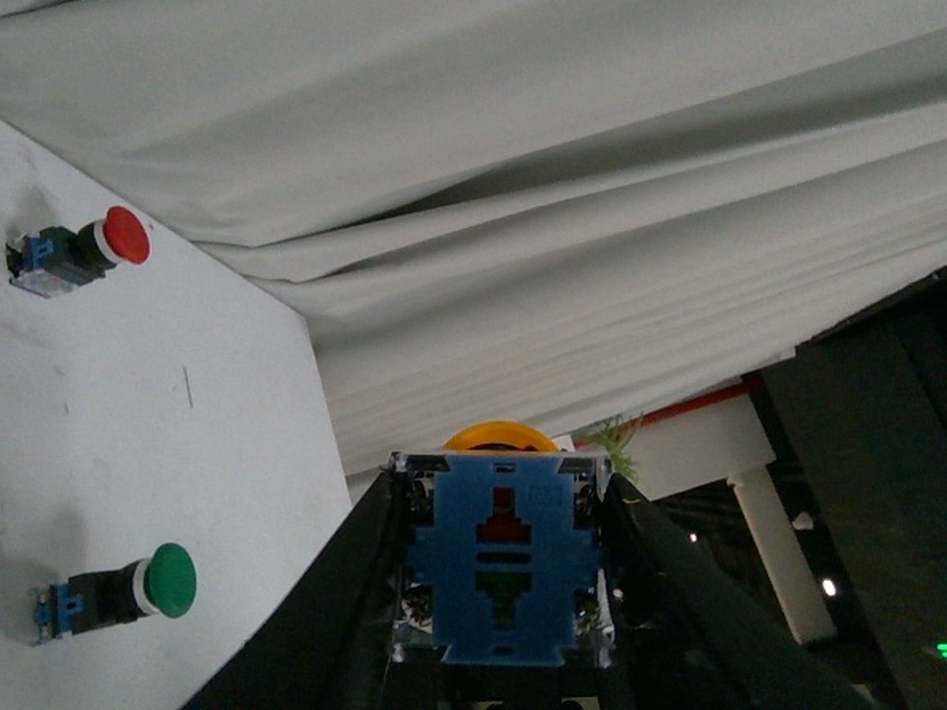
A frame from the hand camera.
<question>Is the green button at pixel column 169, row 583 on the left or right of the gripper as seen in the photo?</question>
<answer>That's left.</answer>
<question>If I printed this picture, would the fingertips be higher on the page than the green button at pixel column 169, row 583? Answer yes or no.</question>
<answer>Yes.</answer>
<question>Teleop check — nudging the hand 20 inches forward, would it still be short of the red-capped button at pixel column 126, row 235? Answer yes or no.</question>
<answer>No</answer>
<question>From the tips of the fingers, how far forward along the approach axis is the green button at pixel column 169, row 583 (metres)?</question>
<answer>The green button at pixel column 169, row 583: 0.145 metres.</answer>
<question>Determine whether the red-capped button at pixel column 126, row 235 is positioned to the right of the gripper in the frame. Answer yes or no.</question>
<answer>No</answer>
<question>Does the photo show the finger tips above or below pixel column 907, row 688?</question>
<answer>The finger tips appear above pixel column 907, row 688 in the photo.</answer>
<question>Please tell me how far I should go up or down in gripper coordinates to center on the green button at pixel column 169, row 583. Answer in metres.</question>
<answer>Shift 0.208 metres down.</answer>
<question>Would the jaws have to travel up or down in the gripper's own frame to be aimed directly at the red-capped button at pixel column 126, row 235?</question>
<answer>You'd move down.</answer>
